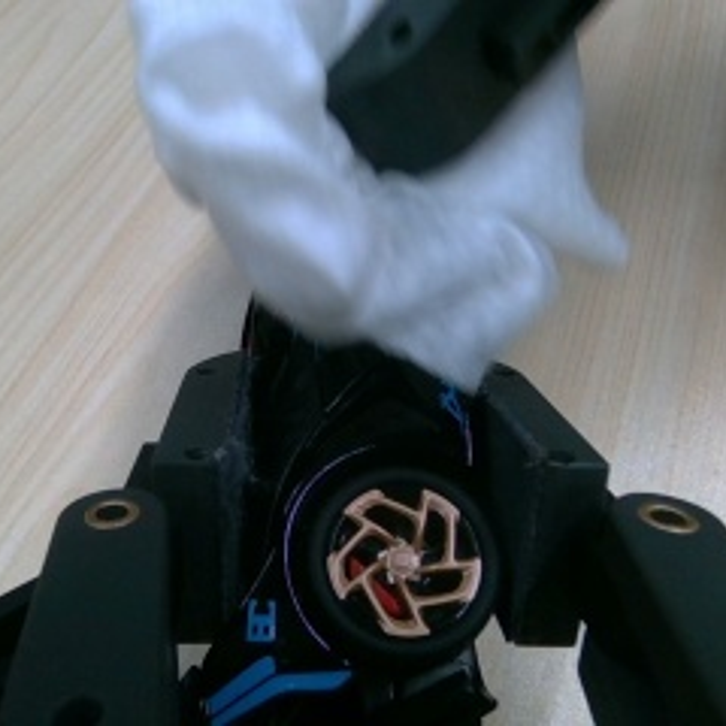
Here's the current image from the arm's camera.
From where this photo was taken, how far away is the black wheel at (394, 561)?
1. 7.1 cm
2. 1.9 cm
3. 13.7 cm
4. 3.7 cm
1.
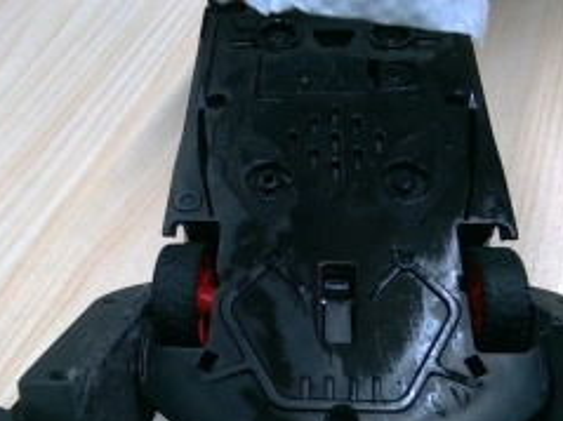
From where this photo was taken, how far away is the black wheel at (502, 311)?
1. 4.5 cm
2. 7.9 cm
2.
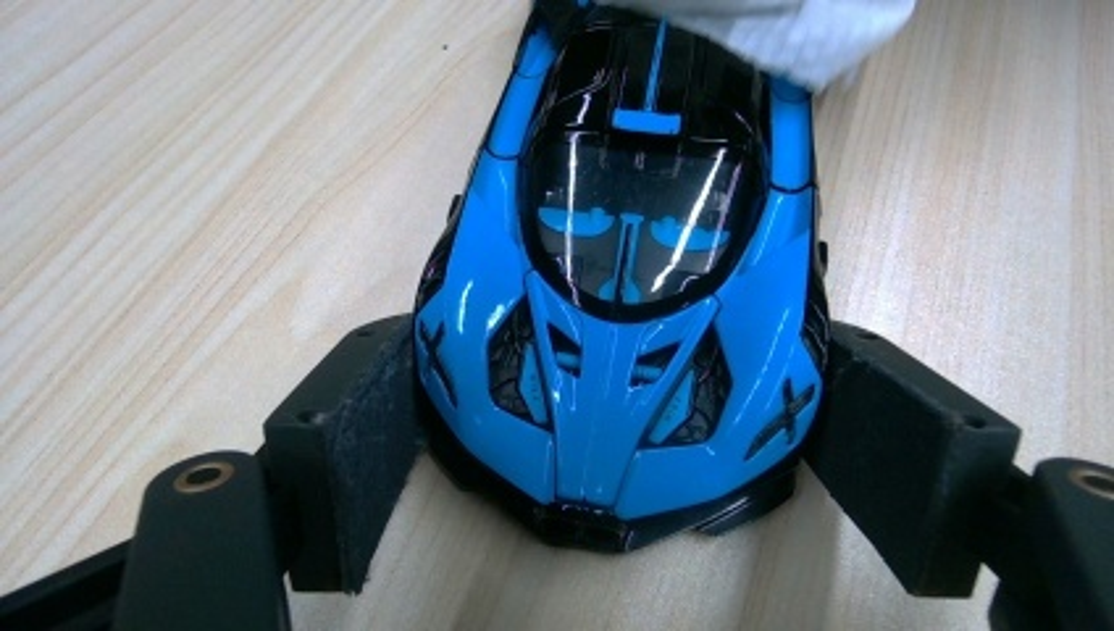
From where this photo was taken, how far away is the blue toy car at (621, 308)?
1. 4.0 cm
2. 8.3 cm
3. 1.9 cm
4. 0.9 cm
2.
